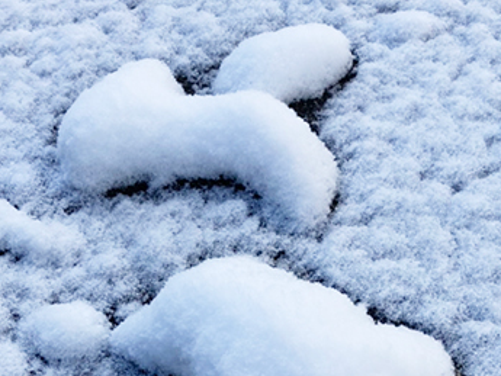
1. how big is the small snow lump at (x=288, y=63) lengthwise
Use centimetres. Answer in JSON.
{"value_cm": 7}
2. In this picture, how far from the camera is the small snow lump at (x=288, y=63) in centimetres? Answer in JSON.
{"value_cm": 58}
